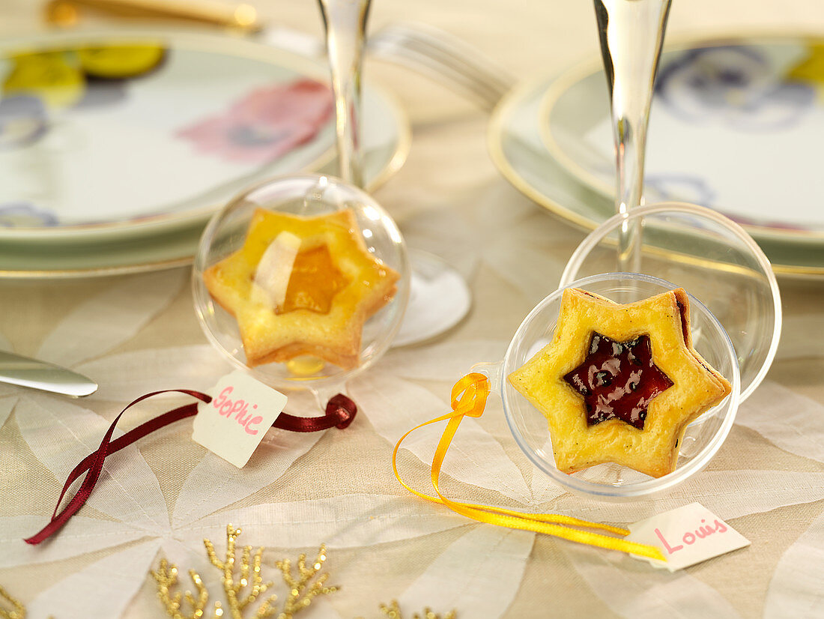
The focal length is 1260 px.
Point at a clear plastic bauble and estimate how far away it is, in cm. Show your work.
Location: (714, 327)
Opposite edges: (545, 472), (741, 228)
Size in the image = √((741 - 545)² + (472 - 228)²) = 313 px
Physical size ≈ 10.4 cm
Depth = focal length · physical size / size in the image = 1260 · 10.4 / 313 = 41.9 cm
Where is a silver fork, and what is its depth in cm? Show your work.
Location: (419, 57)
Opposite edges: (268, 30), (512, 79)
Size in the image = √((512 - 268)² + (79 - 30)²) = 249 px
Physical size ≈ 13.1 cm
Depth = focal length · physical size / size in the image = 1260 · 13.1 / 249 = 66.3 cm
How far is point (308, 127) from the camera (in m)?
0.58
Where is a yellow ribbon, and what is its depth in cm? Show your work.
Location: (501, 517)
Opposite edges: (425, 423), (661, 559)
Size in the image = √((661 - 425)² + (559 - 423)²) = 272 px
Physical size ≈ 8.6 cm
Depth = focal length · physical size / size in the image = 1260 · 8.6 / 272 = 39.8 cm
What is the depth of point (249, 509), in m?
0.41
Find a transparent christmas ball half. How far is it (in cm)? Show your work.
Location: (614, 473)
Opposite edges: (478, 369), (738, 406)
Size in the image = √((738 - 478)² + (406 - 369)²) = 263 px
Physical size ≈ 8.3 cm
Depth = focal length · physical size / size in the image = 1260 · 8.3 / 263 = 39.8 cm
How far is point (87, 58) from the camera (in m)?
0.65
